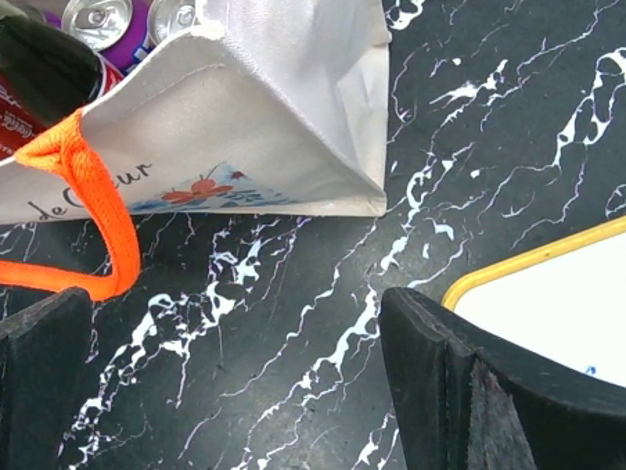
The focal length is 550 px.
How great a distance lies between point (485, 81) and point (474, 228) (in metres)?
0.114

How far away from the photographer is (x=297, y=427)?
0.406 metres

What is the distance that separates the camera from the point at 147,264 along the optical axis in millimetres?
447

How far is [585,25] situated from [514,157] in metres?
0.113

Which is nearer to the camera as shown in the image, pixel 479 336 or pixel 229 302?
pixel 479 336

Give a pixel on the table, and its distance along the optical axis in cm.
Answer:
(280,357), 41.7 cm

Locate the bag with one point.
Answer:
[280,78]

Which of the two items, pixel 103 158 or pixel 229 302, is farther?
pixel 229 302

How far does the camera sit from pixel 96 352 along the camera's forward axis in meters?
0.442

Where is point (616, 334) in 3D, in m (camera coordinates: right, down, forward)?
(0.149, 0.049, 0.279)

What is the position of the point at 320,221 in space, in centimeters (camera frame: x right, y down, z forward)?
(0.5, -1.1, 42.9)

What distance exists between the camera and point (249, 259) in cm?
43.3

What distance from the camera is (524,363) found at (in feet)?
0.307

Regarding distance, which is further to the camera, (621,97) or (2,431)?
(621,97)

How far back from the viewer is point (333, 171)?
0.343 meters

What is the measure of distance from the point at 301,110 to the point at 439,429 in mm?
184

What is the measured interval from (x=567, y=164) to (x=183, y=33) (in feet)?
1.052

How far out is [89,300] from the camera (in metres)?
0.145

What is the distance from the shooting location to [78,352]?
0.134m
